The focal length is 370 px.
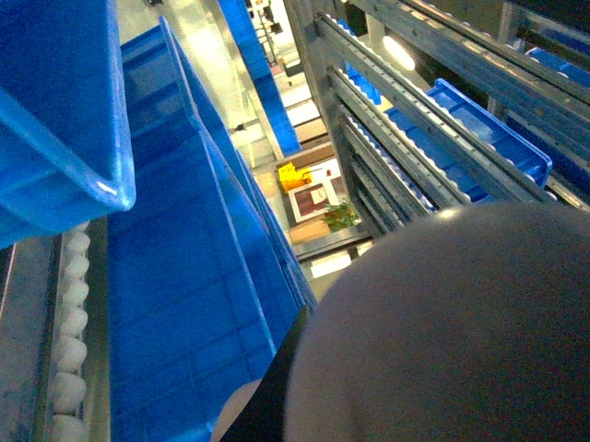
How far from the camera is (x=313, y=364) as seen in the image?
7.2 cm

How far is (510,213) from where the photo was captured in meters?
0.069

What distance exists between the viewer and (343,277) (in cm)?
8.0

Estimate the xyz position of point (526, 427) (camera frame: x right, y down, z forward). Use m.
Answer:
(0.030, 0.026, 0.049)

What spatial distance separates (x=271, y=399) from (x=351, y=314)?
0.117ft

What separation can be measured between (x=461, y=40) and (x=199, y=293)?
1.321 feet

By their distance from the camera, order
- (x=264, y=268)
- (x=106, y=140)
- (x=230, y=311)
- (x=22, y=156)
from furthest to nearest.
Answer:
(x=264, y=268) → (x=230, y=311) → (x=106, y=140) → (x=22, y=156)

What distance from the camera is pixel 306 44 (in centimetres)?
88.1

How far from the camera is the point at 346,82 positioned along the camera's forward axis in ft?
3.043

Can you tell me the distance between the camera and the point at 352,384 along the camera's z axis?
0.210ft

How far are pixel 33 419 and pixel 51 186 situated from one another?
223 mm

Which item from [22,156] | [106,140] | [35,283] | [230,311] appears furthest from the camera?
[230,311]

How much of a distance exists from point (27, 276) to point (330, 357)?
1.038 feet

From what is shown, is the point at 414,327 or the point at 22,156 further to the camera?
the point at 22,156

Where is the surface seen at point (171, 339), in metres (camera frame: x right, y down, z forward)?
(-0.134, 0.106, 0.374)

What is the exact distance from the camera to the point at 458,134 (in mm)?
531

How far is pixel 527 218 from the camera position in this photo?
6.6cm

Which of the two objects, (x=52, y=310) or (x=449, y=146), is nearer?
(x=52, y=310)

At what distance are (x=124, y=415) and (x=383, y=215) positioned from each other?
86.9cm

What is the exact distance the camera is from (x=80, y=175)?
0.455 feet

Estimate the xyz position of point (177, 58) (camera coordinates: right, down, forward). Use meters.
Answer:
(-0.248, -0.346, 0.714)

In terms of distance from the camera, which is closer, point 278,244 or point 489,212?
point 489,212

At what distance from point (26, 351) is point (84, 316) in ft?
0.331
